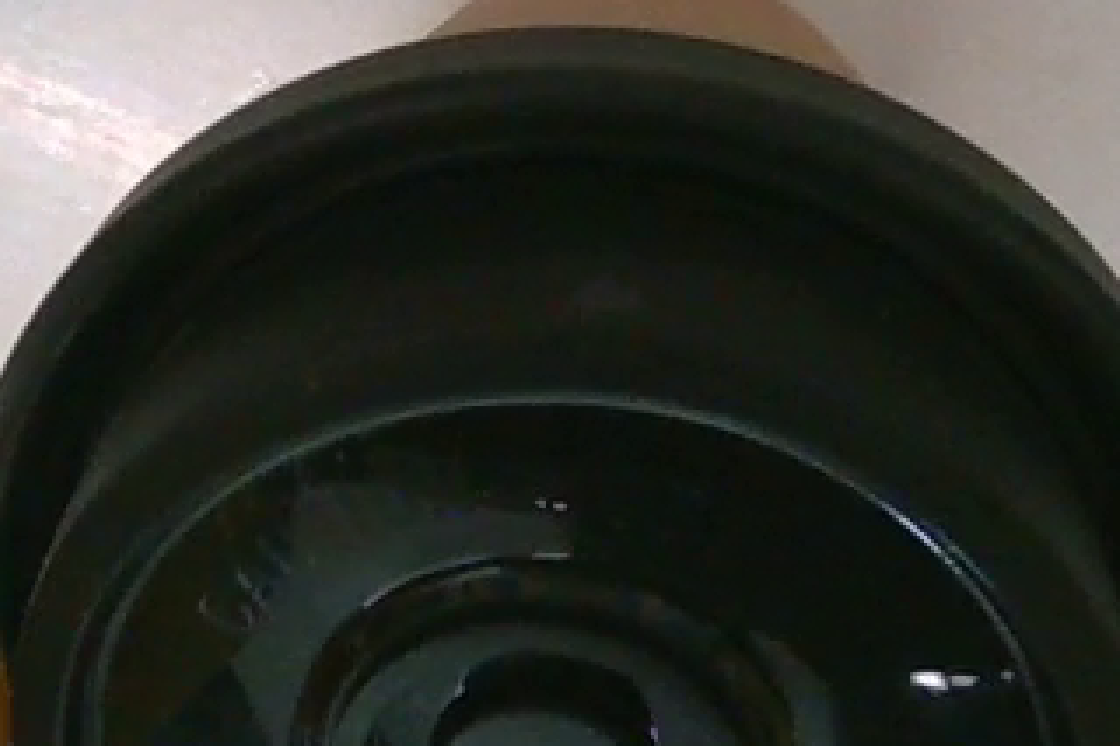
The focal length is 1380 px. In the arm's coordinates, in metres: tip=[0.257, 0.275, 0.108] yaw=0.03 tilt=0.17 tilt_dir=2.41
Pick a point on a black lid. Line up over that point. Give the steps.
Black lid: at (582, 499)
Where the gripper would land: (559, 674)
Offset right in the image ≈ 0.002 m
Offset up in the image ≈ 0.019 m
Image right, in the arm's axes = (cos(yaw), sin(yaw)) = (cos(0.03), sin(0.03)) = (1.000, 0.030)
Image up, in the arm's axes = (-sin(yaw), cos(yaw)) = (-0.030, 1.000)
Move = offset right * image right + offset up * image up = 0.002 * (1.000, 0.030) + 0.019 * (-0.030, 1.000) = (0.001, 0.019) m
New position = tip + move = (0.257, 0.275) + (0.001, 0.019) = (0.258, 0.294) m
Distance to move = sqrt(0.001^2 + 0.019^2) = 0.019 m
Already lined up (within 0.02 m)? 0.019 < 0.02, so yes
